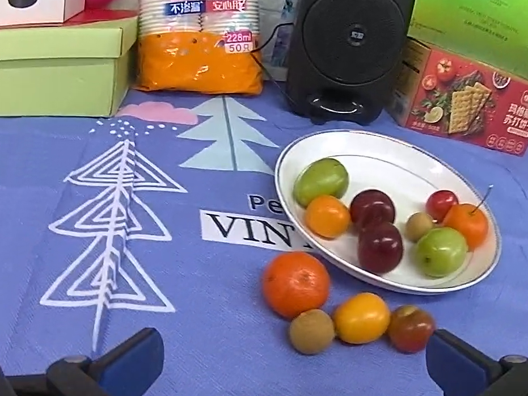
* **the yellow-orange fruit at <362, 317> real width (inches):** 1.4
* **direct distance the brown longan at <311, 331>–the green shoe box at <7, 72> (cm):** 36.8
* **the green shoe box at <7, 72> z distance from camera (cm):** 31.8
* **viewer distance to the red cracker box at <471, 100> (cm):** 49.0
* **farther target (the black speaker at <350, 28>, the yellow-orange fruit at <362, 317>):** black speaker
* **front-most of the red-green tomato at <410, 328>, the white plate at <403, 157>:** red-green tomato
